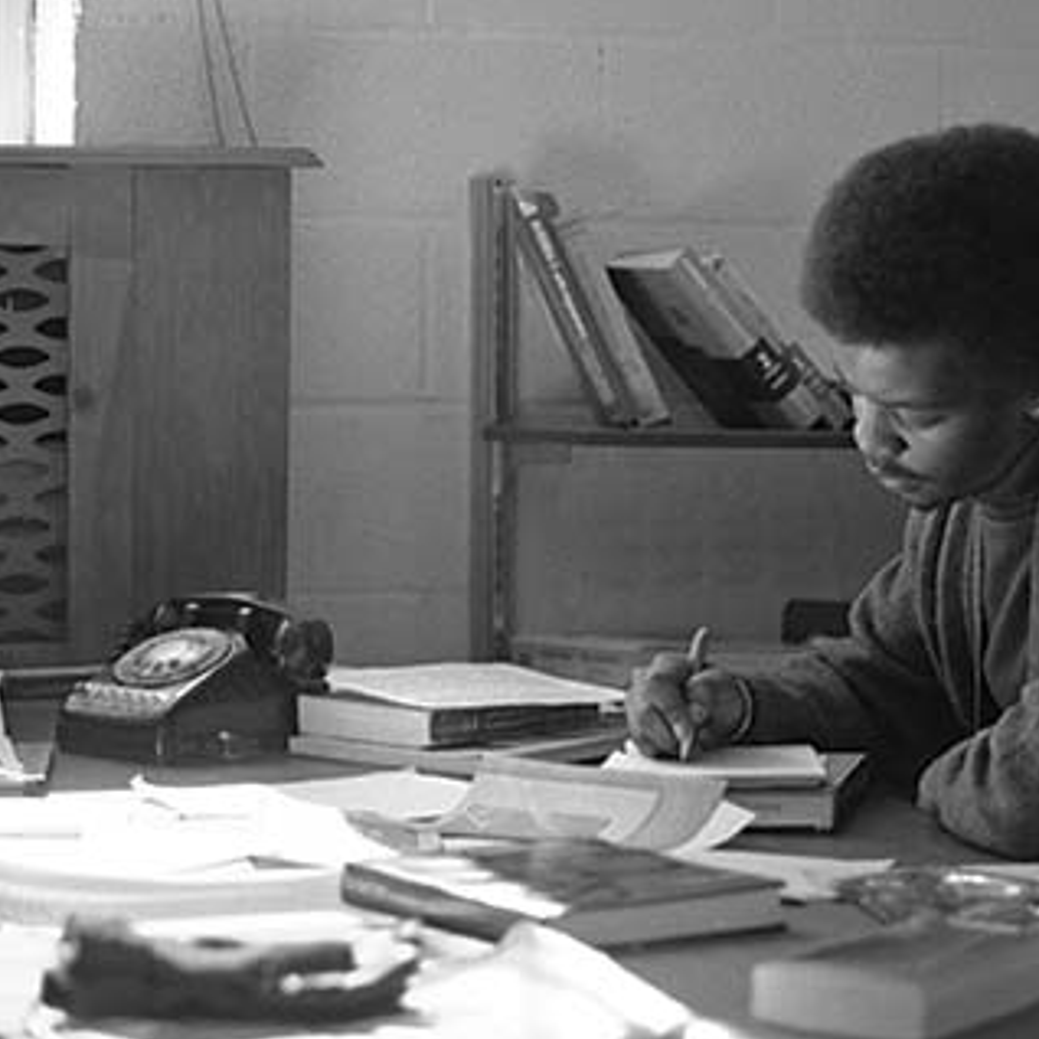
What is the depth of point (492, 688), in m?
3.074
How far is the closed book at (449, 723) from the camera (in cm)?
296.7
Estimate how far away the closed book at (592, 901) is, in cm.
212.5
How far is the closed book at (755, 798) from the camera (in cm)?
267.8
